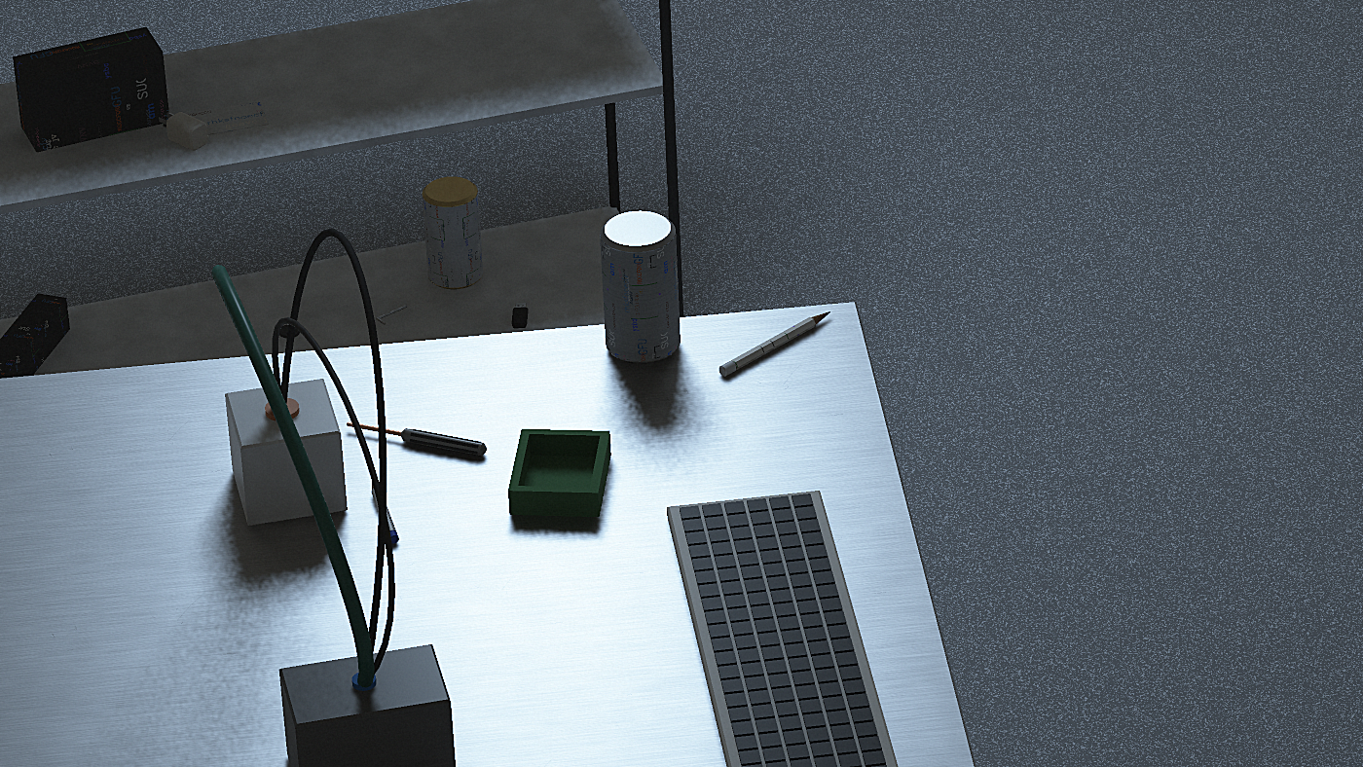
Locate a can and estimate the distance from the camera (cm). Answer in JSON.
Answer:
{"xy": [640, 287], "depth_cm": 458.6}

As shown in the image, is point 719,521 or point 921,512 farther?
point 921,512

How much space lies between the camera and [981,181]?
647.7 centimetres

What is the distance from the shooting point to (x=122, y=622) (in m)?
4.337

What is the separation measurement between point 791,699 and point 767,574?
17.2 cm

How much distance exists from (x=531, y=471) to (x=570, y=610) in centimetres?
20.4

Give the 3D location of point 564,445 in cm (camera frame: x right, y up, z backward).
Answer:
(-10.0, -5.3, -450.7)

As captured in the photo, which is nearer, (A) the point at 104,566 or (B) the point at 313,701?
(B) the point at 313,701

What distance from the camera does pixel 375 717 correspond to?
4.078m

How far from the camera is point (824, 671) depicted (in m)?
4.217

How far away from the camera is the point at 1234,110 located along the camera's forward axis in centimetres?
659.8

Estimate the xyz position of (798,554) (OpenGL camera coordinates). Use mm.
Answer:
(97, -141, -4354)

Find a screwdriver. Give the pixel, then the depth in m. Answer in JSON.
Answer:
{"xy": [435, 440], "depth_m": 4.528}

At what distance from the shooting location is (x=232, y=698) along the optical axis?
13.924 feet

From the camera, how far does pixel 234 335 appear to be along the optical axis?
20.424 ft

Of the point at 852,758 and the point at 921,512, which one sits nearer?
the point at 852,758

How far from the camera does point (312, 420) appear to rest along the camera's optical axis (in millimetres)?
4432

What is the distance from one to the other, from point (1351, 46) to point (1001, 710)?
147.6 centimetres

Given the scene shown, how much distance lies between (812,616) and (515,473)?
1.057ft
